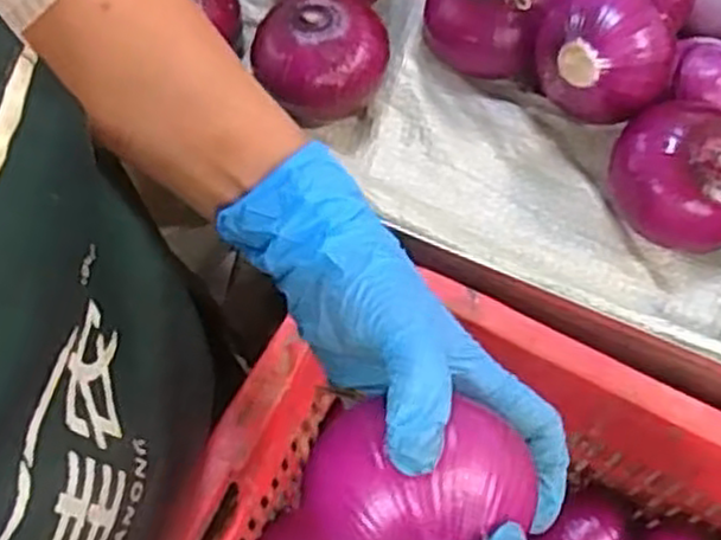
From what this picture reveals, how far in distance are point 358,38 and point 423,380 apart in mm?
298

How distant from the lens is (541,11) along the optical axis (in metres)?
0.549

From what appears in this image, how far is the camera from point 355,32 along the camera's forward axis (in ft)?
1.761

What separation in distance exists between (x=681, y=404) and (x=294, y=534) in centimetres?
24.6

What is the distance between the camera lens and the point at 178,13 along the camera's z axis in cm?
37.7

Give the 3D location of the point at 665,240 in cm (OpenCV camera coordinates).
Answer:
(18.4, -1.8, 52.1)

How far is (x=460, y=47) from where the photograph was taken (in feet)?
1.850

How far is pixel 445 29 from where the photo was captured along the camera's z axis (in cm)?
57.0

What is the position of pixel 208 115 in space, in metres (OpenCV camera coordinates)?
(-0.065, -0.066, 0.370)

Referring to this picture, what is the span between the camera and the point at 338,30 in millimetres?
534

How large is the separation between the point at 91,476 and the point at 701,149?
1.205ft

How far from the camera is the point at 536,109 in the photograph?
58.6cm

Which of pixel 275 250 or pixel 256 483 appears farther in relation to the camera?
pixel 256 483

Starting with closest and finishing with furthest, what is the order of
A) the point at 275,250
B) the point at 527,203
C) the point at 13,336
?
the point at 13,336, the point at 275,250, the point at 527,203

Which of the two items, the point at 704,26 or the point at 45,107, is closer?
the point at 45,107

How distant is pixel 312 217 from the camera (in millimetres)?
355

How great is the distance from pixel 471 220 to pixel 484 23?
4.94 inches

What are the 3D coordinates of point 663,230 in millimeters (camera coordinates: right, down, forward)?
(181, -24, 516)

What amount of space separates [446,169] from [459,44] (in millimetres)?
83

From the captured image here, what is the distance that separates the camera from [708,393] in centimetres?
49.1

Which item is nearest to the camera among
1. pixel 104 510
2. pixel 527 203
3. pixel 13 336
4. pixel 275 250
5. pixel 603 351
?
pixel 13 336

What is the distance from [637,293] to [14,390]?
381 mm

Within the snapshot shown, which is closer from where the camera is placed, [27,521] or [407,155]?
[27,521]
